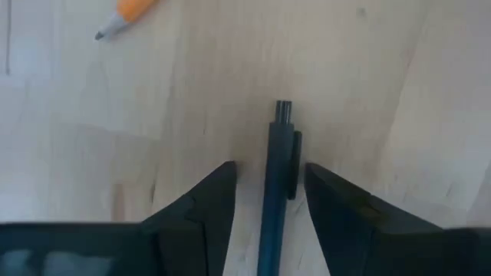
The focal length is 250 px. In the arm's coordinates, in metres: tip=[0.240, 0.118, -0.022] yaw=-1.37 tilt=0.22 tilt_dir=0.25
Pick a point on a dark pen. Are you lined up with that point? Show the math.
Dark pen: pixel (277, 169)
Where the gripper would land: (271, 179)
Error right in the picture ≈ 0.002 m
Error up in the picture ≈ 0.009 m
Picture right, in the arm's axes = (cos(yaw), sin(yaw)) = (cos(-1.37), sin(-1.37)) = (0.199, -0.980)
Picture up, in the arm's axes = (-sin(yaw), cos(yaw)) = (0.980, 0.199)
Move = error right × picture right + error up × picture up = 0.002 × (0.199, -0.980) + 0.009 × (0.980, 0.199) = (0.009, 0.000) m
New position = tip + move = (0.240, 0.118) + (0.009, 0.000) = (0.249, 0.118) m
Length of the move = √(0.009² + 0.000²) = 0.009 m
Lined up (within 0.02 m)? 0.009 < 0.02, so yes
